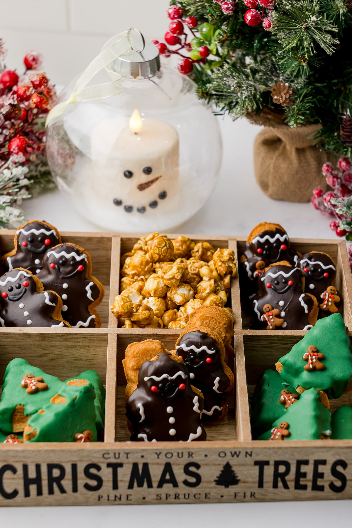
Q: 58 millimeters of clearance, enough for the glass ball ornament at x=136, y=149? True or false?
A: false
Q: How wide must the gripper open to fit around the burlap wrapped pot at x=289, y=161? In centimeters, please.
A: 6.1 centimeters
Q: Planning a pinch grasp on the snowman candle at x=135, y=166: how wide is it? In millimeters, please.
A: 68 millimeters
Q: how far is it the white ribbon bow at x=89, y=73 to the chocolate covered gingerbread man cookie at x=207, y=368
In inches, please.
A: 10.2 inches
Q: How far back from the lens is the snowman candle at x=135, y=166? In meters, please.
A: 0.708 meters
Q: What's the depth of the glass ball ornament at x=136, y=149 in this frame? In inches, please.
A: 27.8 inches
